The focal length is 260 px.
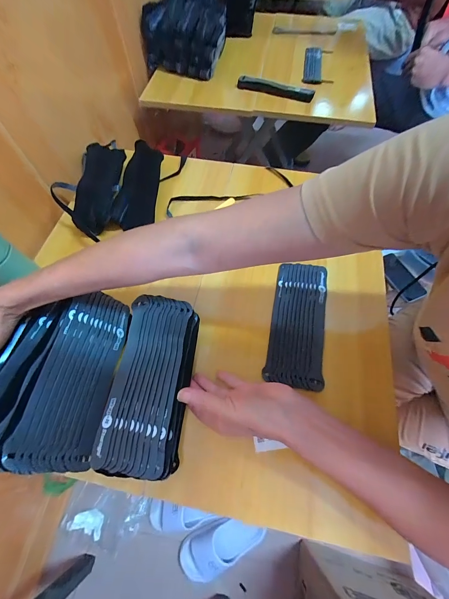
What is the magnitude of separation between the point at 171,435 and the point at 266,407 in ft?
0.411

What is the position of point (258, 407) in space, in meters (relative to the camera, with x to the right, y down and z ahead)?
(0.032, 0.103, 0.246)

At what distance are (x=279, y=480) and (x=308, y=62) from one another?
1.073m

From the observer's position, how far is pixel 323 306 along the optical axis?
40.8cm

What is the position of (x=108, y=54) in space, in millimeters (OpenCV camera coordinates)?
(-293, -619, 647)

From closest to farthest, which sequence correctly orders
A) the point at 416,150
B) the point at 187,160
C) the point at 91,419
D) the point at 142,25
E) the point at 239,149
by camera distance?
the point at 416,150 < the point at 91,419 < the point at 187,160 < the point at 142,25 < the point at 239,149

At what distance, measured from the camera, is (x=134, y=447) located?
0.272 m

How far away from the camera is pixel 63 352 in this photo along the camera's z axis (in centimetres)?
30.1

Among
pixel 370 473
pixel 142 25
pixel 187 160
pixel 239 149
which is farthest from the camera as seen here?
pixel 239 149

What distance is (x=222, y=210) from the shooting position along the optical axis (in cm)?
24.6

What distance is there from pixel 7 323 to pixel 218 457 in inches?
11.55

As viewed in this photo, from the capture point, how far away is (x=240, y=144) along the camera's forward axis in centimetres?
108.8

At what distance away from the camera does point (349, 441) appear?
0.797ft

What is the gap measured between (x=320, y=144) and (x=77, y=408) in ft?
4.449

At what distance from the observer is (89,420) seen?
0.300 meters

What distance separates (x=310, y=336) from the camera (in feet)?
1.268

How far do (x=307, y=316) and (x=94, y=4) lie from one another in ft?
2.563

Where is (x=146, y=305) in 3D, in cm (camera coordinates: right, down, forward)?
(-10.6, 0.8, 34.9)

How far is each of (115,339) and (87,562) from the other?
0.715m

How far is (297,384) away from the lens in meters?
0.348

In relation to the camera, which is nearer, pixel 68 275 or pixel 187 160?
pixel 68 275

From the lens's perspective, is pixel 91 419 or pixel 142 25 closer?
pixel 91 419
